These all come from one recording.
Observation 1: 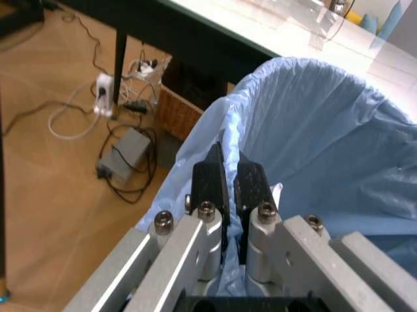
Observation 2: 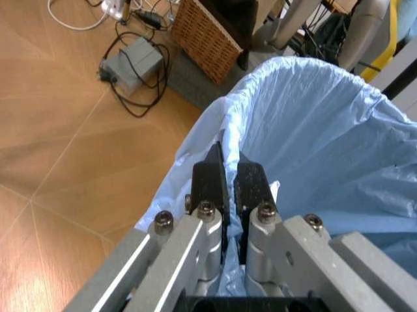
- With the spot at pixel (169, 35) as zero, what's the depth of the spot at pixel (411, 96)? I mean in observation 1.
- 3.8 inches, approximately.
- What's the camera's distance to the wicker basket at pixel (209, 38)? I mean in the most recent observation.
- Depth: 35.4 inches.
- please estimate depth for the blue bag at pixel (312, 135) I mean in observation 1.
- Somewhere near 8.7 inches.
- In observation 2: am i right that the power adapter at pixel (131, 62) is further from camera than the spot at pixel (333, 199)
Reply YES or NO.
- YES
